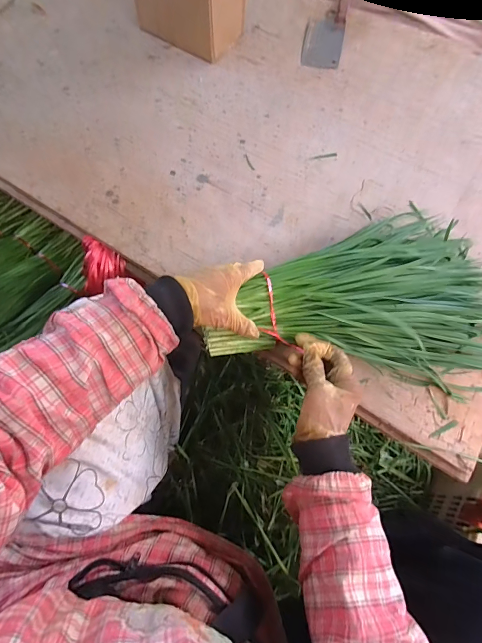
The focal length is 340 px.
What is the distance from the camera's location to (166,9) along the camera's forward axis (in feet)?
2.402

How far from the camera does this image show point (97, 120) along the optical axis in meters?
0.684

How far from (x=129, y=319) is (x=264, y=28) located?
884 millimetres

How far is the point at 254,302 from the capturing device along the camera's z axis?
16.68 inches

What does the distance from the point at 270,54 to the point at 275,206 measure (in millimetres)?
444

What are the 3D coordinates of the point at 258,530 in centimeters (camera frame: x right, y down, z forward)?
(3.1, 36.7, 60.7)

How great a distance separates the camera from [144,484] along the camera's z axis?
1.444 feet

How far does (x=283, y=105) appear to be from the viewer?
0.712 metres

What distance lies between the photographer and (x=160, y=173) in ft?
2.055

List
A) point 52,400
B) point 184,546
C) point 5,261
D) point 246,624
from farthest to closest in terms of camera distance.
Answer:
point 5,261 → point 184,546 → point 246,624 → point 52,400

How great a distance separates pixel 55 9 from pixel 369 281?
40.65 inches

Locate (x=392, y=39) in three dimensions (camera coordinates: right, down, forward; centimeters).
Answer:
(35.5, -66.3, 80.9)

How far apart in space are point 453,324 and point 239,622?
410 millimetres

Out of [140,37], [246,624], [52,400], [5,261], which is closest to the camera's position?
[52,400]

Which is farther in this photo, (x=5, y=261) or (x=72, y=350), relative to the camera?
(x=5, y=261)

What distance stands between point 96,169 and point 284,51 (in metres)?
0.525

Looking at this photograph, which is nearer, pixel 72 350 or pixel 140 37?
pixel 72 350

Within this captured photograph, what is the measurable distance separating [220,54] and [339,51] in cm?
27.1

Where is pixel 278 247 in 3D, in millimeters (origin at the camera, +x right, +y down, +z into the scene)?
(61, -122, 567)

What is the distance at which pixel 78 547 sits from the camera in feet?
1.230

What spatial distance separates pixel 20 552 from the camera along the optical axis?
37.5 cm

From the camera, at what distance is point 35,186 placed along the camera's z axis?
0.602 meters
